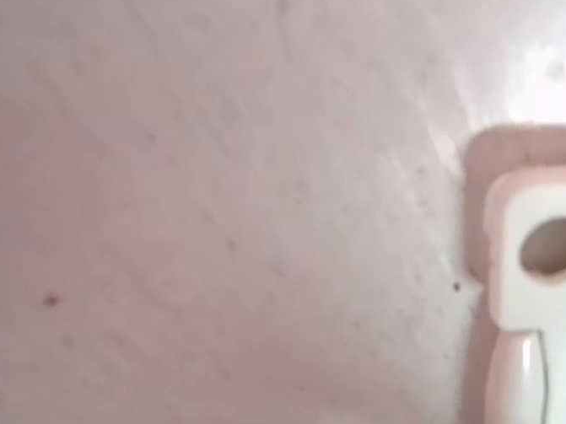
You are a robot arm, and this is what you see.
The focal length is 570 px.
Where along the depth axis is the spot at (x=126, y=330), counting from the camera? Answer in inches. 2.9
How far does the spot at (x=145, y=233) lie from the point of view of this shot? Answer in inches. 2.6
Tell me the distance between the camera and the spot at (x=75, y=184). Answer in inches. 2.5
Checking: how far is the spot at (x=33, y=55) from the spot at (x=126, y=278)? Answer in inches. 0.9
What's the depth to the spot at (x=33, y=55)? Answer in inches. 2.3
